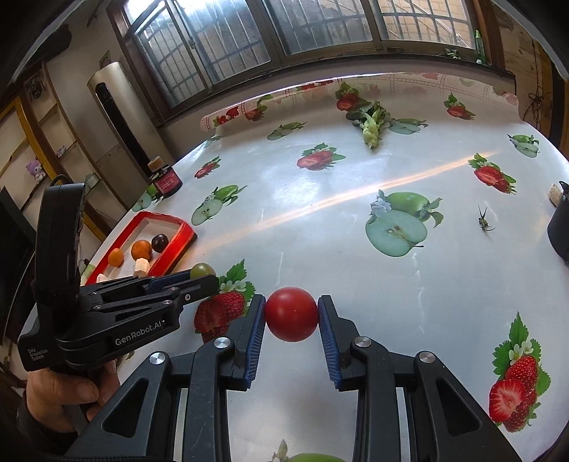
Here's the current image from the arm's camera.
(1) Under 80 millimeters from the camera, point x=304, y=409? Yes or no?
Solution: no
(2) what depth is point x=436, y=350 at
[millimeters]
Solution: Maybe 114 millimeters.
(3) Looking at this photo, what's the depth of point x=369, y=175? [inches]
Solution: About 10 inches from the camera.
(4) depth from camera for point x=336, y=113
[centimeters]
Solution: The camera is 44 centimeters from point x=336, y=113.
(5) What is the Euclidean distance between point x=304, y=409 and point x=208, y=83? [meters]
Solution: Best guess: 1.94 meters.
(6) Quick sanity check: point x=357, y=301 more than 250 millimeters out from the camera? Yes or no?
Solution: no
